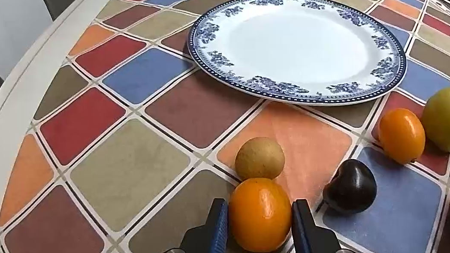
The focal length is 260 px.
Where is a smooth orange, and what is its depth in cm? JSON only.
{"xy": [258, 203], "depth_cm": 11.2}
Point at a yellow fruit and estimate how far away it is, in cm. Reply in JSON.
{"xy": [261, 155], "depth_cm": 13.9}
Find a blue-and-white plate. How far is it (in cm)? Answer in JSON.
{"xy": [275, 46], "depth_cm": 24.2}
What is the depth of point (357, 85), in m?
0.20
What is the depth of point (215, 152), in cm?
16.6
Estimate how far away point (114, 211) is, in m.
0.14
